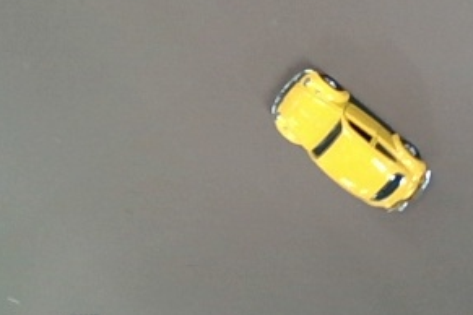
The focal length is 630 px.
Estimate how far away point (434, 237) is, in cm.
43.6
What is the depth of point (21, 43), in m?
0.43
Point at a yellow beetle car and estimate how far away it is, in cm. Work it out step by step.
Location: (355, 148)
Edge pixels: (282, 88), (415, 197)
Apparent size = sqrt((415 - 282)**2 + (197 - 88)**2) = 172 px
Real size ~ 11.3 cm
Depth = focal length * real size / apparent size = 630 * 11.3 / 172 = 41.4 cm
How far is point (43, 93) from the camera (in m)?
0.44
